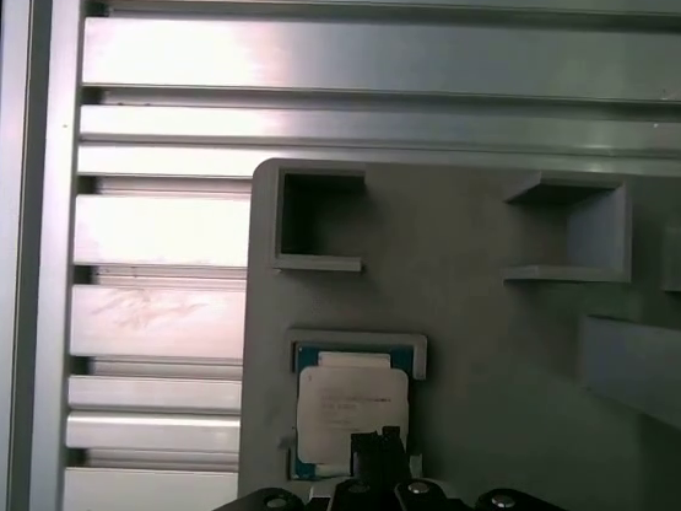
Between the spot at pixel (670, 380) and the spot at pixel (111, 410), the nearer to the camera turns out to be the spot at pixel (670, 380).
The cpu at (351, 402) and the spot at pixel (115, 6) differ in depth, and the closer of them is the cpu at (351, 402).
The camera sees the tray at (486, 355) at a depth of 20.4cm.
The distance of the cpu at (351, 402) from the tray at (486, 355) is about 6.1cm.
